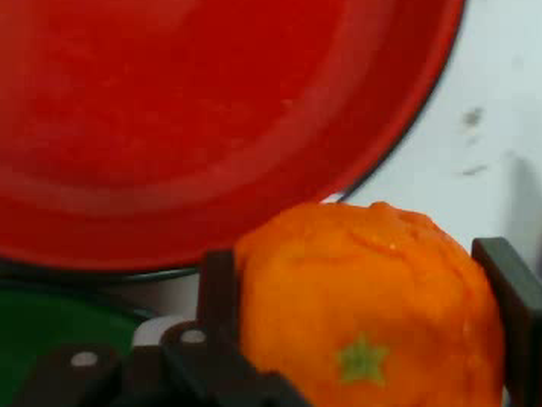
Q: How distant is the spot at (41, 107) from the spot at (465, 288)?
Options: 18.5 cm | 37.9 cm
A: 18.5 cm
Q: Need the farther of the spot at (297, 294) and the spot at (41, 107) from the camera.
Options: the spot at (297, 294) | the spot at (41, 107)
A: the spot at (41, 107)
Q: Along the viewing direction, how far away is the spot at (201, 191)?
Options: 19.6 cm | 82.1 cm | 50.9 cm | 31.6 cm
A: 31.6 cm
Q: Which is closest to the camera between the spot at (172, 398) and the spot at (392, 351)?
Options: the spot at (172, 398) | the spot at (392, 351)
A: the spot at (172, 398)
